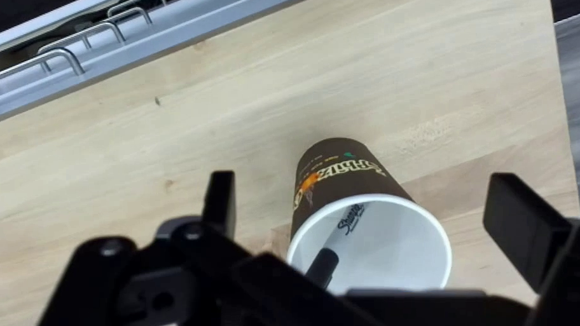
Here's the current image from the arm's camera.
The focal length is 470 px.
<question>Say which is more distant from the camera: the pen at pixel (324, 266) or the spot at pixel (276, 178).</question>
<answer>The spot at pixel (276, 178).</answer>
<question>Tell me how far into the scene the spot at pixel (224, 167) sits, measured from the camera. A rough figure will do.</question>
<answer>Approx. 0.34 m.</answer>
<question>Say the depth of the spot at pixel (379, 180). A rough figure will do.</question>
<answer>Approx. 0.26 m.</answer>
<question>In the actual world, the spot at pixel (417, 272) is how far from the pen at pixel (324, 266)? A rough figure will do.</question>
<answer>Approx. 0.05 m.</answer>
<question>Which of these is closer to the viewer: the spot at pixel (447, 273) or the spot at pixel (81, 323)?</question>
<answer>The spot at pixel (81, 323).</answer>
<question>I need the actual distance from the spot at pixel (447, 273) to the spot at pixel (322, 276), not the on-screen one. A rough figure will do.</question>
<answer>Approx. 0.07 m.</answer>
